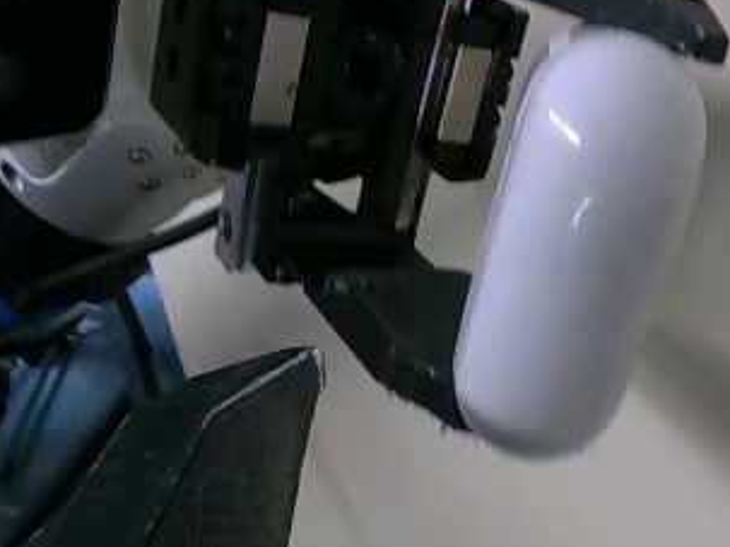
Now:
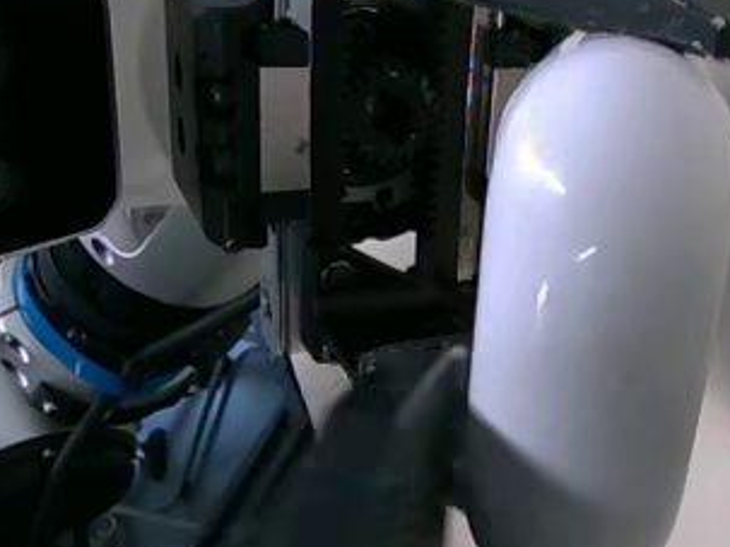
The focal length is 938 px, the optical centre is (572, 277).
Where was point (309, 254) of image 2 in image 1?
[274, 185]
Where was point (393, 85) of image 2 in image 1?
[371, 47]
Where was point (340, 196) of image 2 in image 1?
[309, 137]
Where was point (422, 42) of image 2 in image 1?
[403, 15]
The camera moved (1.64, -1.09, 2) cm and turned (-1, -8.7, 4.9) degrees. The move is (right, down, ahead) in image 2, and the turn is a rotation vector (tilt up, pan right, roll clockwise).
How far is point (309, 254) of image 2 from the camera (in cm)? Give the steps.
Match in image 1: (274, 185)
Lens distortion: small
Without the rotation = (274, 185) rotated by (1, 8.7, -4.9) degrees = (417, 191)
Shift in x = 417 − 309 = 108 px
Pixels from centre = 417 − 572 = -155 px
Depth = (focal length × move right − pixels from centre × move ahead) ÷ shift = (938 × 1.64 − (-155) × 2) ÷ 108 = (1538.32 − (-310)) ÷ 108 = 1848.32 ÷ 108 = 17.1 cm
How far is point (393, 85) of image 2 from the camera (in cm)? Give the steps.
Match in image 1: (371, 47)
Lens distortion: small
Without the rotation = (371, 47) rotated by (1, 8.7, -4.9) degrees = (497, 47)
Shift in x = 497 − 393 = 104 px
Pixels from centre = 497 − 572 = -75 px
Depth = (focal length × move right − pixels from centre × move ahead) ÷ shift = (938 × 1.64 − (-75) × 2) ÷ 104 = (1538.32 − (-150)) ÷ 104 = 1688.32 ÷ 104 = 16.2 cm
